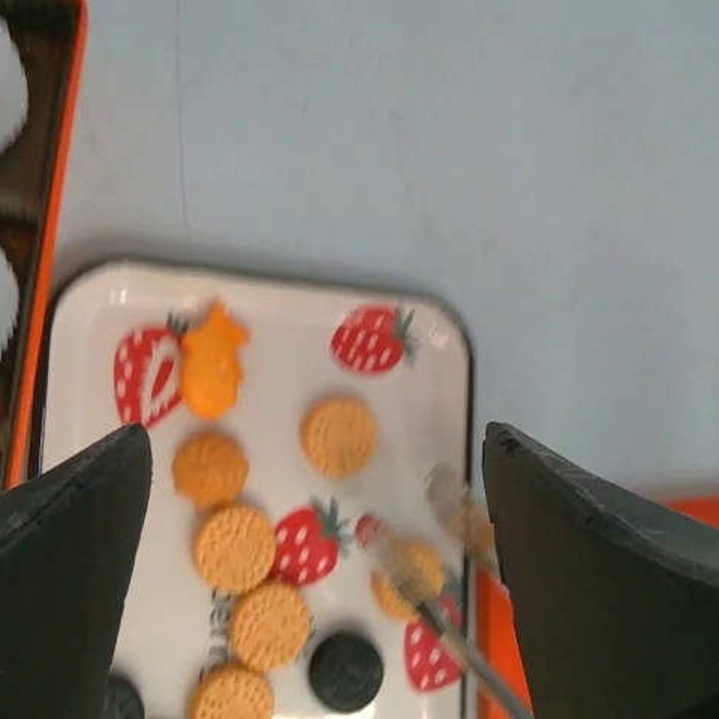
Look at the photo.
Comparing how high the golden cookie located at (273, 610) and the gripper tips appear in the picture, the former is lower.
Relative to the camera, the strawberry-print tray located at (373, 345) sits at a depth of 16.1 in.
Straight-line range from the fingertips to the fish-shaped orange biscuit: 8.1 in.
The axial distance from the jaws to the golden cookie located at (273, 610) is 1.6 in.
